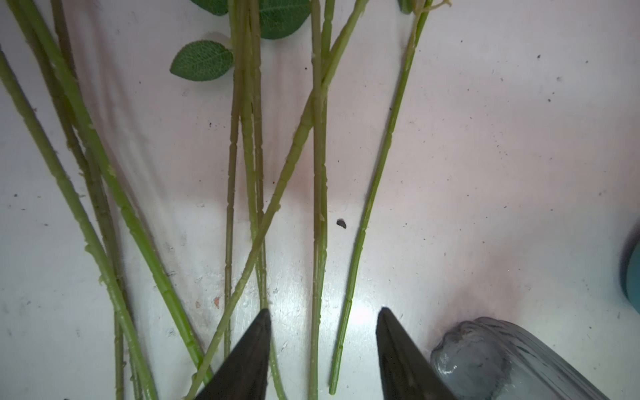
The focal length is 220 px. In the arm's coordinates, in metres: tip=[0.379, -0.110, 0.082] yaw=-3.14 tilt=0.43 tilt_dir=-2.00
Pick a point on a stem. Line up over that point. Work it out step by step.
Stem: pixel (421, 15)
Going straight down, the gripper lands at: (303, 264)
Gap right in the image ≈ 0.082 m
Gap up in the image ≈ 0.163 m
Image right, in the arm's axes = (cos(yaw), sin(yaw)) = (cos(-3.14), sin(-3.14)) = (-1.000, -0.002)
Image up, in the arm's axes = (-sin(yaw), cos(yaw)) = (0.002, -1.000)
Move = gap right * image right + gap up * image up = 0.082 * (-1.000, -0.002) + 0.163 * (0.002, -1.000) = (-0.082, -0.163) m
New position = tip + move = (0.379, -0.110) + (-0.082, -0.163) = (0.297, -0.273) m
Distance to move = sqrt((-0.082)^2 + (-0.163)^2) = 0.182 m
Lined up before the move (within 0.02 m)? 0.182 >= 0.02, so no
